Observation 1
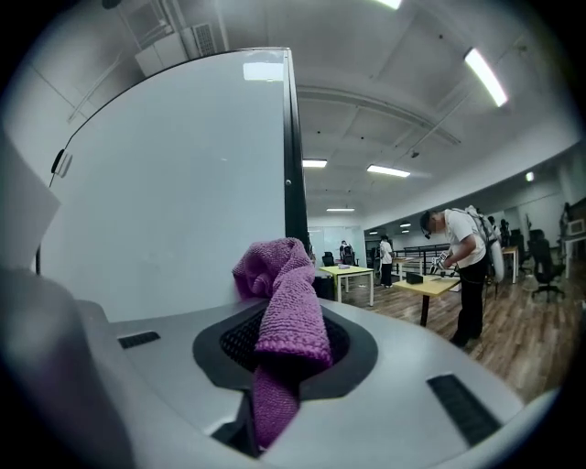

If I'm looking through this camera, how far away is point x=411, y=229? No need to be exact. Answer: About 4.1 metres
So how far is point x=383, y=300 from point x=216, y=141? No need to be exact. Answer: About 3.5 metres
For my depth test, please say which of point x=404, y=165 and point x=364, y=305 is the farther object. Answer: Point x=404, y=165
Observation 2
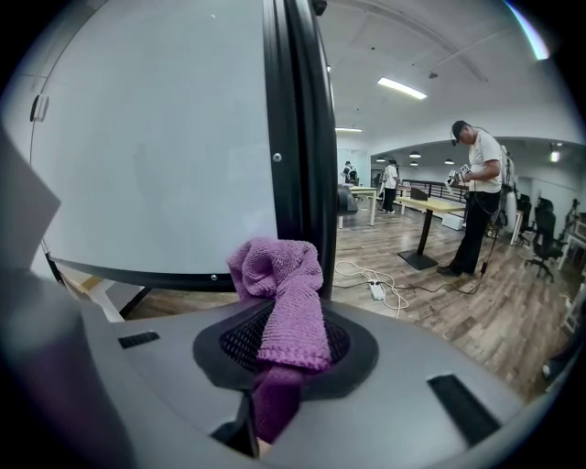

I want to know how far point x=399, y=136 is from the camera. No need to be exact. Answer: About 3.2 metres
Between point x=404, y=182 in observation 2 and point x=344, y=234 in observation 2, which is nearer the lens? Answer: Point x=344, y=234 in observation 2
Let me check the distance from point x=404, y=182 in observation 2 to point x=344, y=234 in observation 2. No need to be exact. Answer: About 4.0 metres
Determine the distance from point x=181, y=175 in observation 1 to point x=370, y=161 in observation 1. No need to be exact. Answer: About 4.4 metres
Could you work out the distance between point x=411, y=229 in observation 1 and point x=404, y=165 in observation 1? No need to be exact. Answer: About 2.4 metres
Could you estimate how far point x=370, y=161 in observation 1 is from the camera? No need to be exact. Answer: About 3.3 metres
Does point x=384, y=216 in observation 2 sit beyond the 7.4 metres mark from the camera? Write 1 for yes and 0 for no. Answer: 0
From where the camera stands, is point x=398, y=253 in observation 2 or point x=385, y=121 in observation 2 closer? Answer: Point x=398, y=253 in observation 2
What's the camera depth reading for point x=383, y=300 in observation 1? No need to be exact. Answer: About 2.4 metres
